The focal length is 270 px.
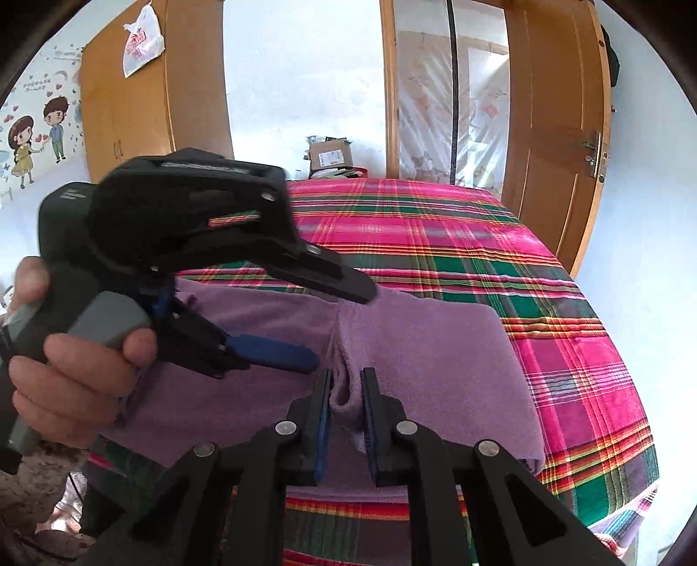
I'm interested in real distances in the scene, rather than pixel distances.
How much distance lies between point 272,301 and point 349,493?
172mm

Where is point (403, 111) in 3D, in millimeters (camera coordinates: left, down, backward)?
(-356, -1216, -1334)

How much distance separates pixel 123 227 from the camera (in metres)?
0.076

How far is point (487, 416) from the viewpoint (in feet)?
0.434

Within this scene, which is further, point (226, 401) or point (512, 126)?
point (512, 126)

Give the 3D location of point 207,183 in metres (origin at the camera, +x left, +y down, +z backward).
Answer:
(0.051, -0.045, -0.082)

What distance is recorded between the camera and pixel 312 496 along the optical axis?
0.120m

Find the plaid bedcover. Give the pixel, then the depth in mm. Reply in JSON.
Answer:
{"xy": [501, 244], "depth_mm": 351}

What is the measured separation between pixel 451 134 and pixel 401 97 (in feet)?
1.342

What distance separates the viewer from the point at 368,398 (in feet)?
0.323

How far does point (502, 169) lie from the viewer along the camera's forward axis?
4.773ft

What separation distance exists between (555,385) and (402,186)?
56.9cm

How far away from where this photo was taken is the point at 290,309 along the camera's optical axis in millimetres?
229

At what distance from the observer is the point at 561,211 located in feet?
2.650

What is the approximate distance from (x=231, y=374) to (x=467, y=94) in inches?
75.55

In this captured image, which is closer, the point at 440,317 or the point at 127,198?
the point at 127,198

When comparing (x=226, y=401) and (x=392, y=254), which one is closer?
(x=226, y=401)

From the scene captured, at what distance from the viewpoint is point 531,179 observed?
1.064 m
